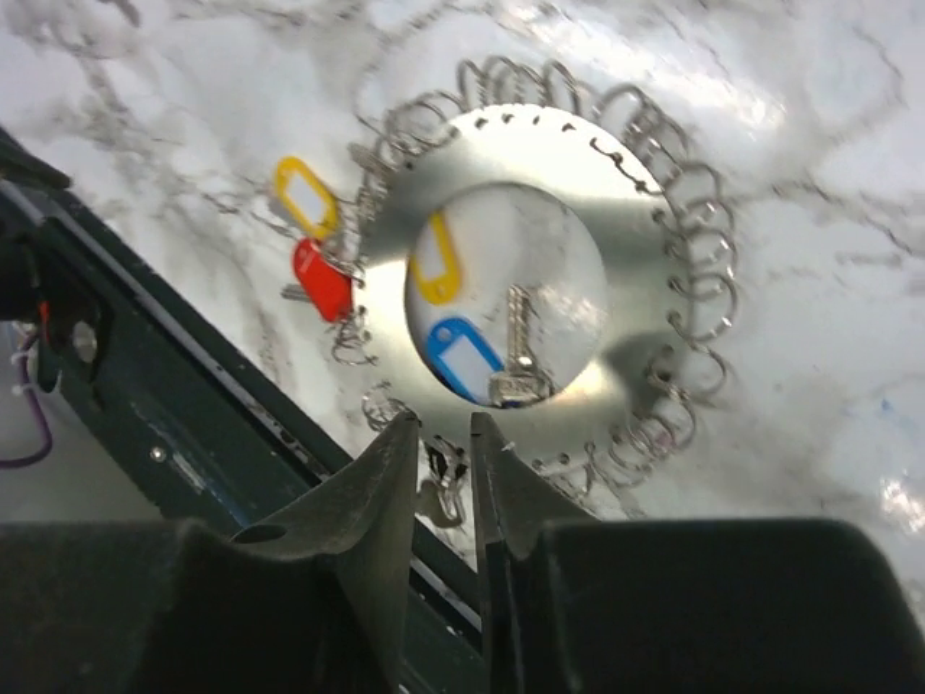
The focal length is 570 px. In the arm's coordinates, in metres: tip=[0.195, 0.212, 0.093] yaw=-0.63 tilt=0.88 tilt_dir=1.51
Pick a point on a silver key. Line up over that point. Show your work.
Silver key: at (518, 386)
Where the gripper would land: (566, 371)
Gap right in the image ≈ -0.020 m
Gap up in the image ≈ -0.008 m
Image right, in the arm's axes = (cos(yaw), sin(yaw)) = (cos(-0.63), sin(-0.63)) = (0.808, -0.589)
Image up, in the arm's axes = (-sin(yaw), cos(yaw)) = (0.589, 0.808)
Move = gap right × image right + gap up × image up = -0.020 × (0.808, -0.589) + (-0.008) × (0.589, 0.808) = (-0.021, 0.005) m
Target = tip + move = (0.195, 0.212) + (-0.021, 0.005) = (0.174, 0.217) m
Length of the move = √((-0.021)² + 0.005²) = 0.022 m
Lined up to begin with (within 0.02 m)? 0.022 ≥ 0.02, so no
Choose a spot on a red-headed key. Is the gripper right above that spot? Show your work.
Red-headed key: at (328, 288)
Where the gripper would land: (566, 371)
Gap right in the image ≈ -0.120 m
Gap up in the image ≈ 0.029 m
Image right, in the arm's axes = (cos(yaw), sin(yaw)) = (cos(-0.63), sin(-0.63)) = (0.808, -0.589)
Image up, in the arm's axes = (-sin(yaw), cos(yaw)) = (0.589, 0.808)
Move = gap right × image right + gap up × image up = -0.120 × (0.808, -0.589) + 0.029 × (0.589, 0.808) = (-0.080, 0.094) m
Target = tip + move = (0.195, 0.212) + (-0.080, 0.094) = (0.115, 0.306) m
Length of the move = √((-0.080)² + 0.094²) = 0.123 m
Lined up (within 0.02 m)? 0.123 ≥ 0.02, so no
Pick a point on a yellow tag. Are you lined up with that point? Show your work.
Yellow tag: at (304, 194)
Where the gripper would land: (566, 371)
Gap right in the image ≈ -0.134 m
Gap up in the image ≈ 0.074 m
Image right, in the arm's axes = (cos(yaw), sin(yaw)) = (cos(-0.63), sin(-0.63)) = (0.808, -0.589)
Image up, in the arm's axes = (-sin(yaw), cos(yaw)) = (0.589, 0.808)
Move = gap right × image right + gap up × image up = -0.134 × (0.808, -0.589) + 0.074 × (0.589, 0.808) = (-0.065, 0.139) m
Target = tip + move = (0.195, 0.212) + (-0.065, 0.139) = (0.130, 0.351) m
Length of the move = √((-0.065)² + 0.139²) = 0.153 m
Lined up (within 0.02 m)? 0.153 ≥ 0.02, so no
